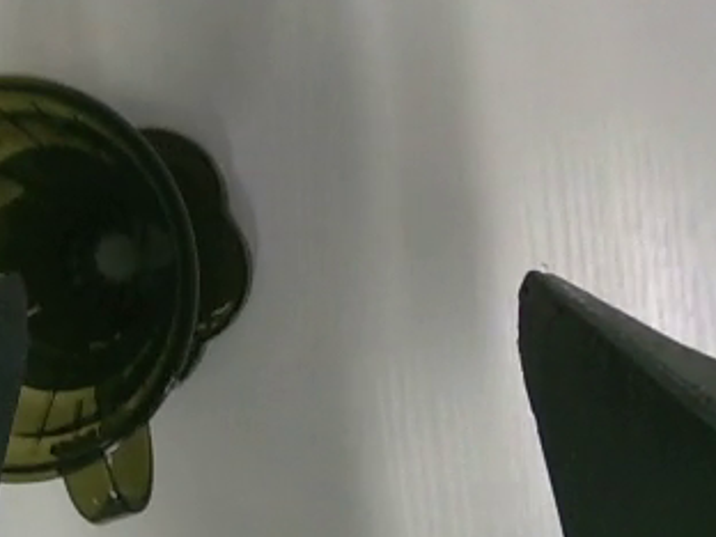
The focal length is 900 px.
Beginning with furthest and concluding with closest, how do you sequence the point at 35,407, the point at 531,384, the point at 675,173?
the point at 675,173, the point at 35,407, the point at 531,384

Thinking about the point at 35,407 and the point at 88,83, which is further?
the point at 88,83

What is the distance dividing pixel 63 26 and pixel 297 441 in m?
0.164

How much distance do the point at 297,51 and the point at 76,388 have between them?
0.128 meters

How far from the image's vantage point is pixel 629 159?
0.927ft

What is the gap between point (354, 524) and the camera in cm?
30.2

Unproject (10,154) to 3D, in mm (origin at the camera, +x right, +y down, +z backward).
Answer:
(-101, -33, -252)

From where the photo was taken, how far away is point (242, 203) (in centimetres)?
29.8

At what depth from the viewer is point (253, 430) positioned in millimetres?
304

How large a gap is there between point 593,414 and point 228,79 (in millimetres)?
207

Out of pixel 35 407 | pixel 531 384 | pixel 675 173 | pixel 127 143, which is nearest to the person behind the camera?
pixel 531 384

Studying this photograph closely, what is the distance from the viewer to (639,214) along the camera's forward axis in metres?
0.284

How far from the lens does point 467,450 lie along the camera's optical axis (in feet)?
0.970

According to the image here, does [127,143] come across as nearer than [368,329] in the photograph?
Yes

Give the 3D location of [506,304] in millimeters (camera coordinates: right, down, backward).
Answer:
(46, 11, -290)

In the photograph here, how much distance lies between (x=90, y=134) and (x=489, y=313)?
0.136 meters

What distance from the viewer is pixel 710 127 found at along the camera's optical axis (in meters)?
0.279

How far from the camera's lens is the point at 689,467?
0.309 ft

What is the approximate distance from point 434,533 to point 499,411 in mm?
45

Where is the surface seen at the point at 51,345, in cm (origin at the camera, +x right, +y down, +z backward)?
(-10.1, 2.5, -29.2)

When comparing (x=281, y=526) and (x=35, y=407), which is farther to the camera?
(x=281, y=526)

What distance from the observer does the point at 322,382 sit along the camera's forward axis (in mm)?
299

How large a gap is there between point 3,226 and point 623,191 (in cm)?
19.4
